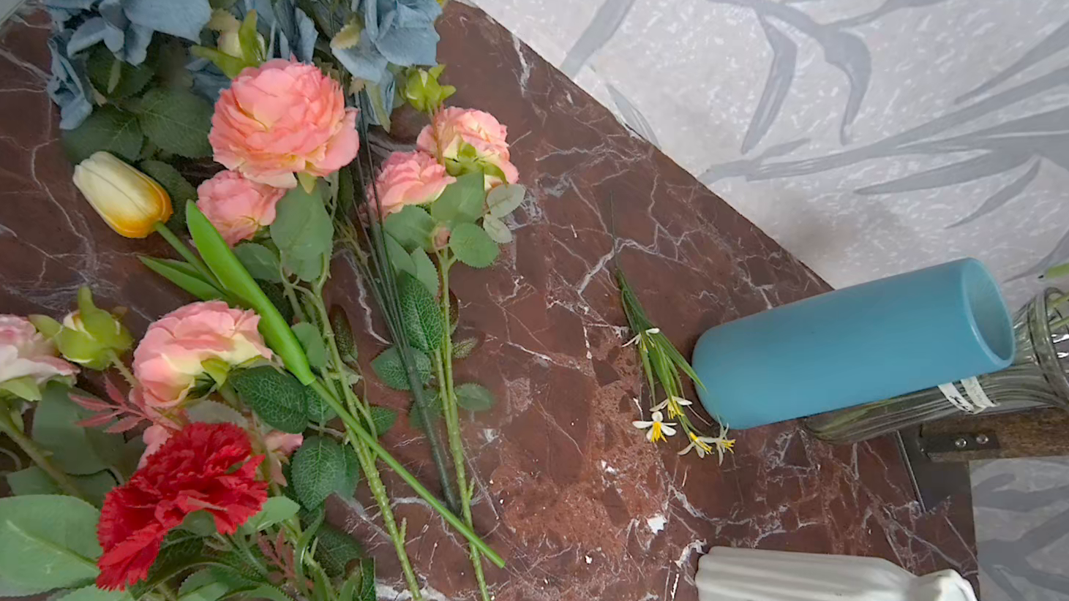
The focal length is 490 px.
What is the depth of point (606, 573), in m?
0.396
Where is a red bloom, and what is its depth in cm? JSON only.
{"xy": [200, 471], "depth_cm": 21.4}
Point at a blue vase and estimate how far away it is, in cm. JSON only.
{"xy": [902, 333], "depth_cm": 33.8}
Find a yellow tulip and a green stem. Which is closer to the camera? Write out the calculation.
Yellow tulip: at (132, 202), depth ~ 26.4 cm
Green stem: at (444, 354), depth ~ 35.8 cm
Comparison: 26.4 < 35.8
Closer: yellow tulip
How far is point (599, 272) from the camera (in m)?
0.468
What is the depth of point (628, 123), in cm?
54.0
